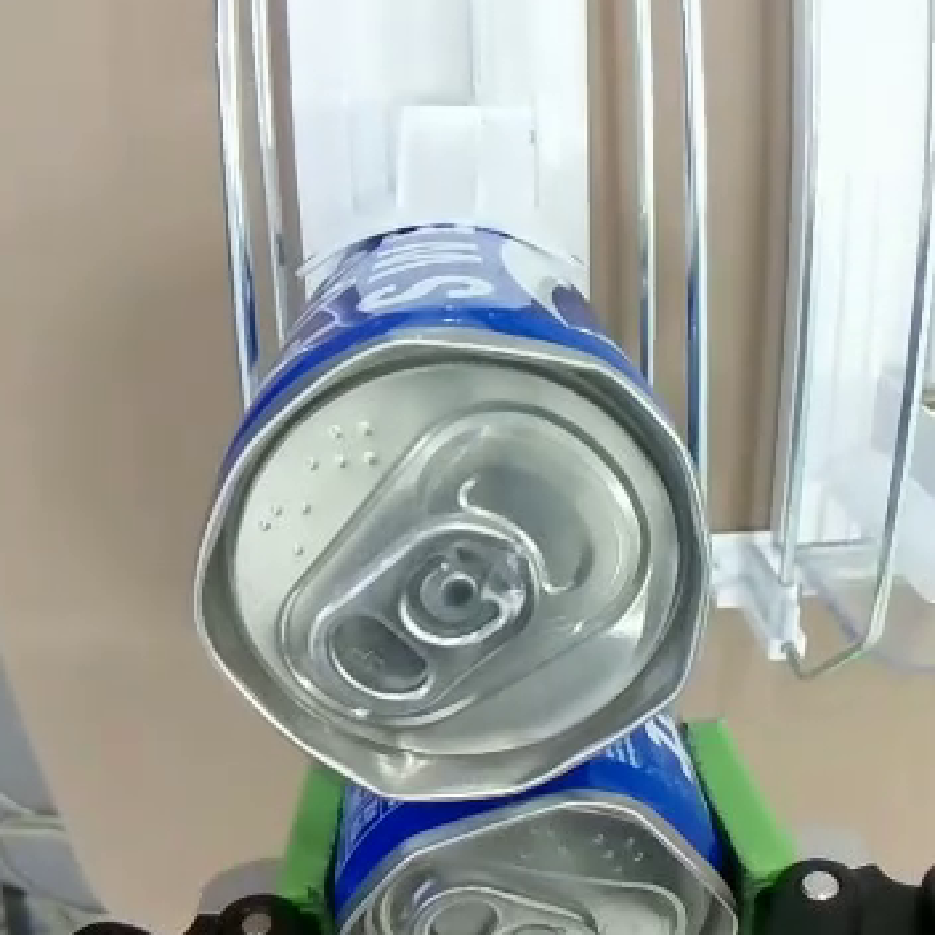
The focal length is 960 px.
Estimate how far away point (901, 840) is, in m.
0.310
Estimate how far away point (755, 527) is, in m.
0.250
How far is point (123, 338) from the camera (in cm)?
21.9
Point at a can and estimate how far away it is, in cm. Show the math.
Position in the image: (450, 580)
Endpoints: (249, 414), (698, 639)
Size in the image = sqrt((698 - 249)^2 + (639 - 414)^2) = 502 px
Actual size: about 4.7 cm
Depth = focal length * actual size / size in the image = 960 * 4.7 / 502 = 9.0 cm
